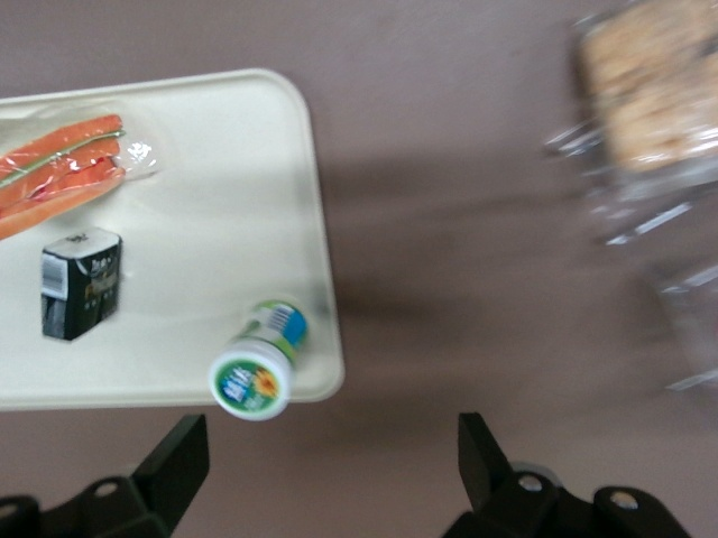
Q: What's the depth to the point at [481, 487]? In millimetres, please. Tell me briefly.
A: About 110 mm from the camera.
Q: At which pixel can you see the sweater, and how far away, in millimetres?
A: I don't see the sweater anywhere in the frame.
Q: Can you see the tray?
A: Yes
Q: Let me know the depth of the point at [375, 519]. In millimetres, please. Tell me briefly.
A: The camera is 441 mm from the point at [375, 519].
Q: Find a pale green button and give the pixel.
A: I don't see any pale green button in this image.
